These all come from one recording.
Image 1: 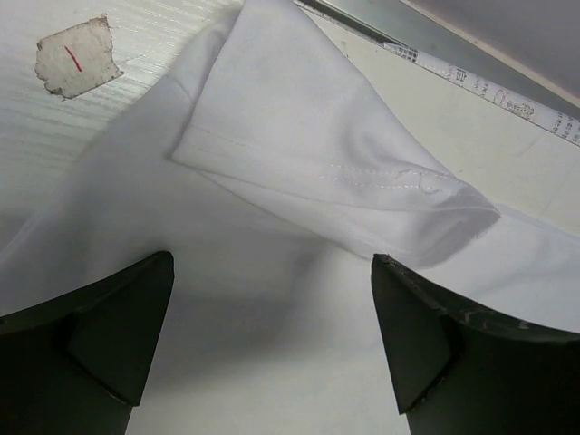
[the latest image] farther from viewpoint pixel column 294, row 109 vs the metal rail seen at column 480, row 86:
the metal rail seen at column 480, row 86
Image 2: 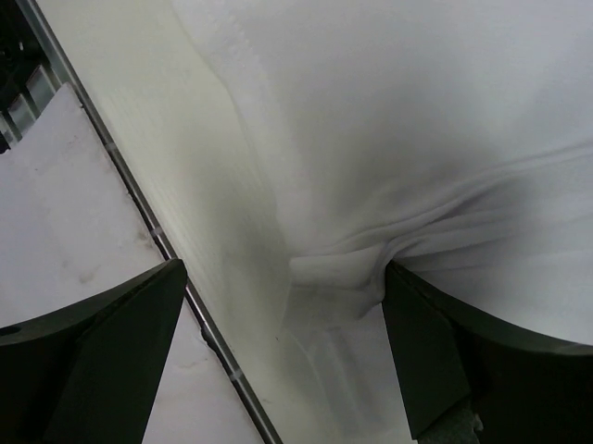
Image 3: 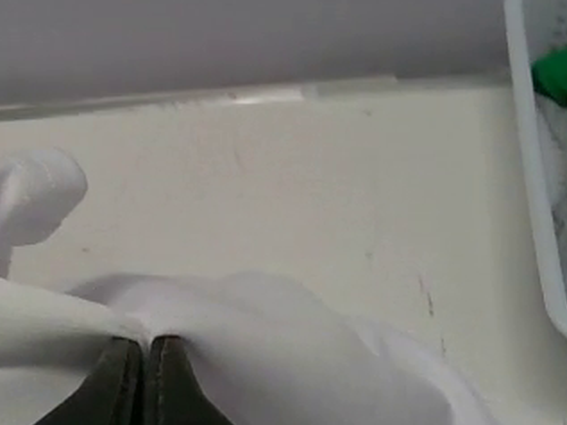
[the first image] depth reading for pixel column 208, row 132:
15 centimetres
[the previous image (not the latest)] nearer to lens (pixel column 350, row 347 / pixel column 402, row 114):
pixel column 402, row 114
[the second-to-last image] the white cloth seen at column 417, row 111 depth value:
13 centimetres
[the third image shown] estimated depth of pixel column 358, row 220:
64 centimetres
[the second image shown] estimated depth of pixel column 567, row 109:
11 centimetres
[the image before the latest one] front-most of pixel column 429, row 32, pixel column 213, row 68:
pixel column 429, row 32
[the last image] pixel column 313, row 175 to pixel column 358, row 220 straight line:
6 centimetres
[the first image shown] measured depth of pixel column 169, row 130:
14 centimetres
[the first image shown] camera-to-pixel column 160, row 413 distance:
16 centimetres
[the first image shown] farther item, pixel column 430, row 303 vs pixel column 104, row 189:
pixel column 104, row 189
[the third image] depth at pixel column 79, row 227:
67 centimetres
